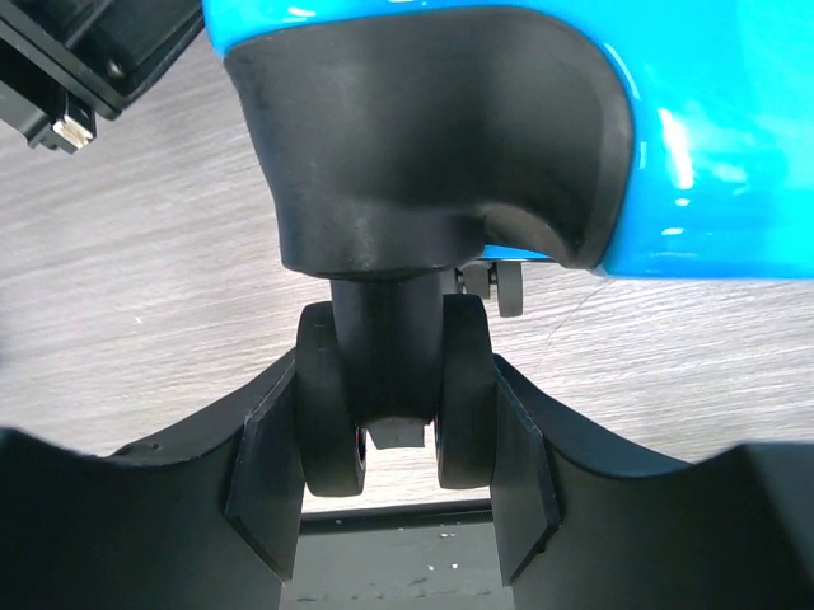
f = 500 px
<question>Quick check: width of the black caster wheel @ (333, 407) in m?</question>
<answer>0.012 m</answer>
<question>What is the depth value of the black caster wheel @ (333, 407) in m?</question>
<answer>0.112 m</answer>
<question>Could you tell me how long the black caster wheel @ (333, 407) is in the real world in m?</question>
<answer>0.046 m</answer>
